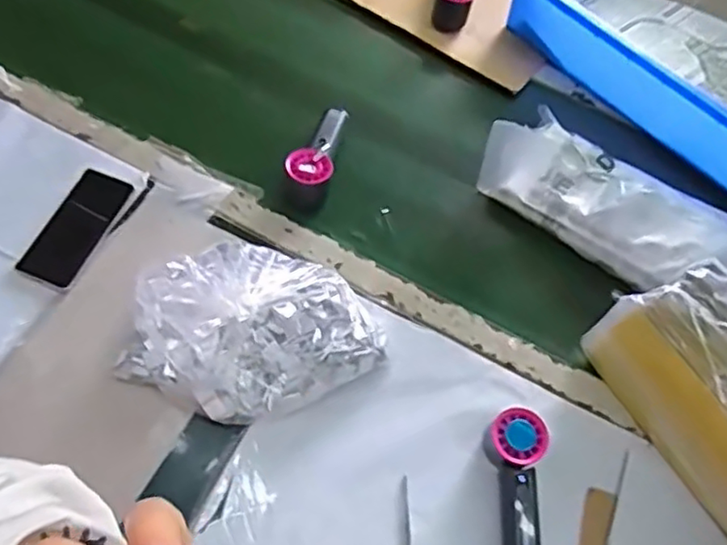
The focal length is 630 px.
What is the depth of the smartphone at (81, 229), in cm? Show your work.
Edge pixels: (111, 176), (37, 280)
True span across the line of sight ≈ 15.4 cm
Span in the image = sqrt((111 - 37)^2 + (280 - 176)^2) = 128 px
Distance = focal length * true span / span in the image = 630 * 15.4 / 128 = 75.8 cm
